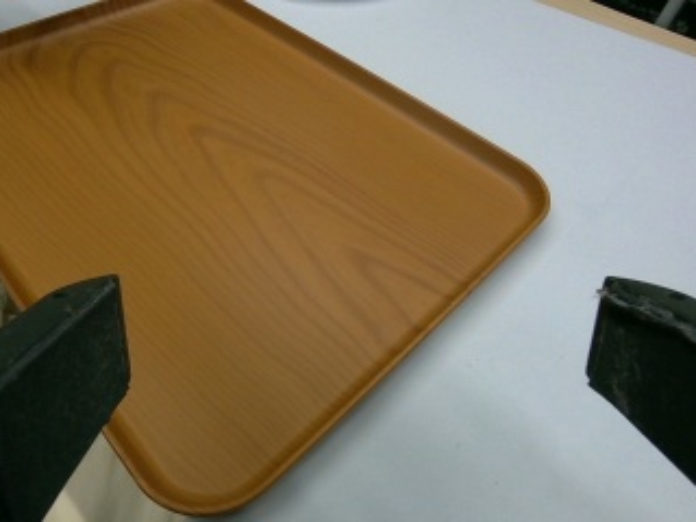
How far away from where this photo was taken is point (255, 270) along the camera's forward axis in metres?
0.243

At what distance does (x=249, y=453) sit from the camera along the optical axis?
190 mm

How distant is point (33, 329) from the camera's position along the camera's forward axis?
0.067 meters

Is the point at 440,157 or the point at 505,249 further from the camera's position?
the point at 440,157

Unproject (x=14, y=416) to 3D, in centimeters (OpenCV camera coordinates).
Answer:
(-4.4, 2.0, 5.8)

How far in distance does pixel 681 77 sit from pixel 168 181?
405 mm

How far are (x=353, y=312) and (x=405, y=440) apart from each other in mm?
64

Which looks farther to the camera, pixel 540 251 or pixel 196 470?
pixel 540 251

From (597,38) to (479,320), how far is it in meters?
0.329

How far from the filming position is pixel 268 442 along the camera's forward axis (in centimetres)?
19.3

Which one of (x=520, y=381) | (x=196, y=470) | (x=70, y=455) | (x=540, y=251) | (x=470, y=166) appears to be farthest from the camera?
(x=470, y=166)

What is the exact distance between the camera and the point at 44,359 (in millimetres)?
64

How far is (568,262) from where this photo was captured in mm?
270

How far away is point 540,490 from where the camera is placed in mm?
195

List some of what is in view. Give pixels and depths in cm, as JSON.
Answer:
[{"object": "tray", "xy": [214, 218], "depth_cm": 26.2}]

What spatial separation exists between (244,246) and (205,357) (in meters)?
0.066

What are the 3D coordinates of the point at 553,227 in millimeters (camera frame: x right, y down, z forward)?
(120, -20, 285)

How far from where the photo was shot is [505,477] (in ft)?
0.644
